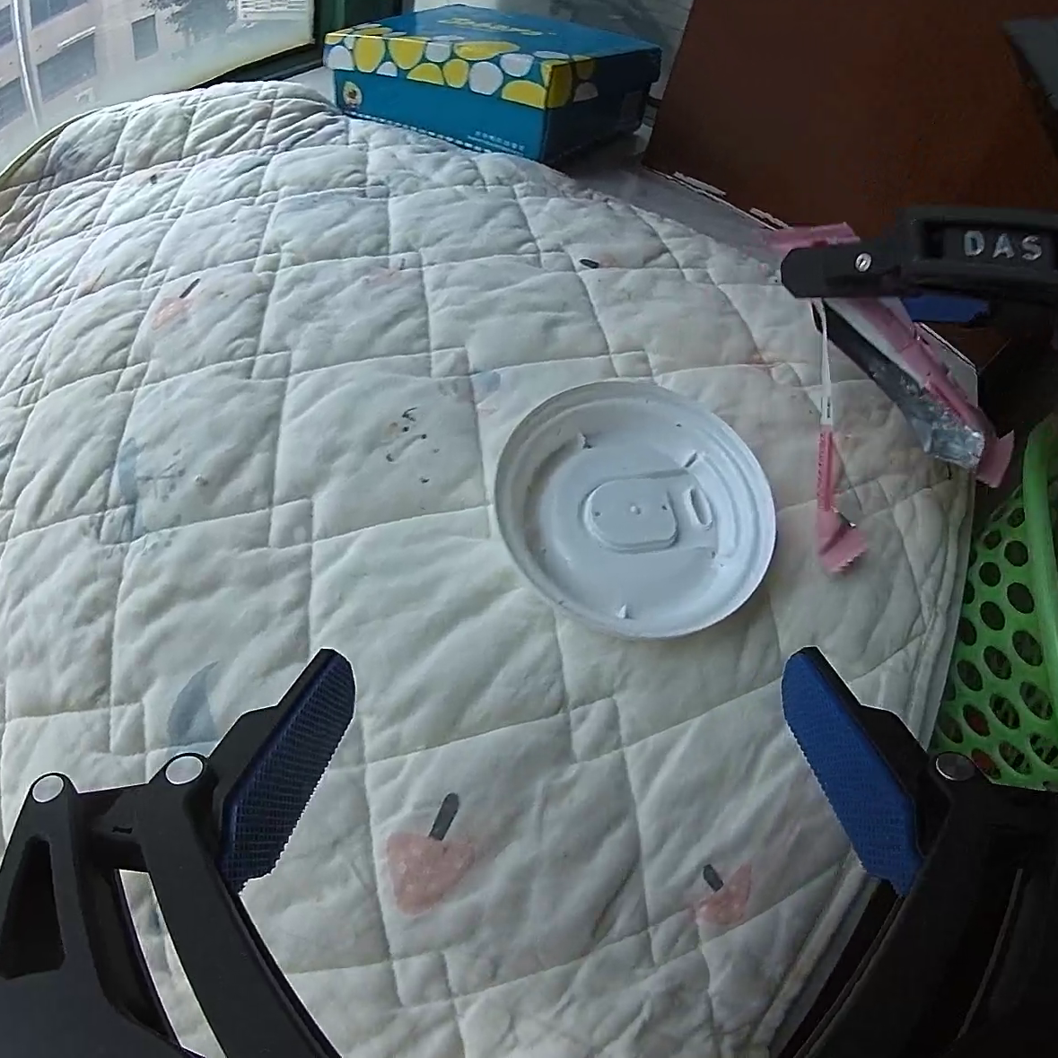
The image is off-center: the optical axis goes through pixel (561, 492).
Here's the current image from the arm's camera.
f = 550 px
Hey, could you tell me where the white plastic lid sits relative to the gripper camera? Give me x, y, z in mm, with the axes defined as x forward, y left, z up.
=> [192, -24, -1]
